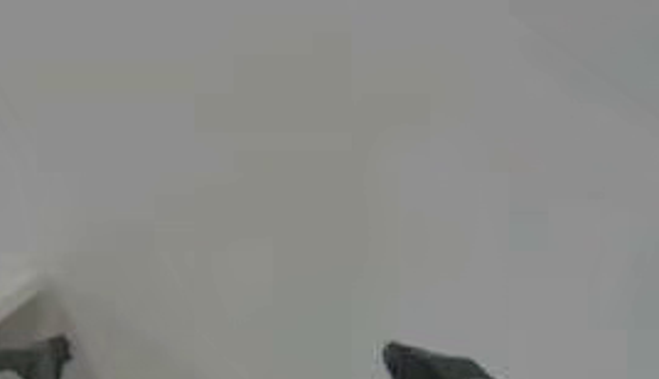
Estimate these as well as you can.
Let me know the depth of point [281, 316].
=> 73.9 cm
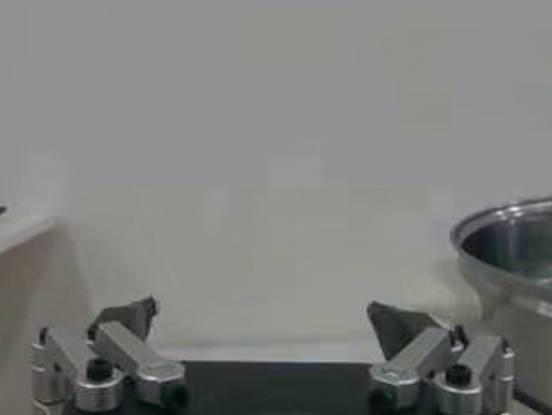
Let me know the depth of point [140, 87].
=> 75.1 cm
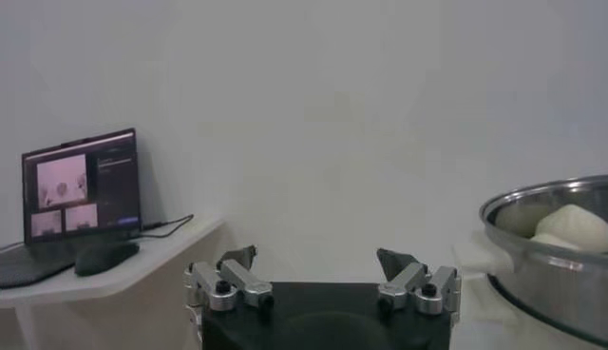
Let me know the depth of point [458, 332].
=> 50.8 cm
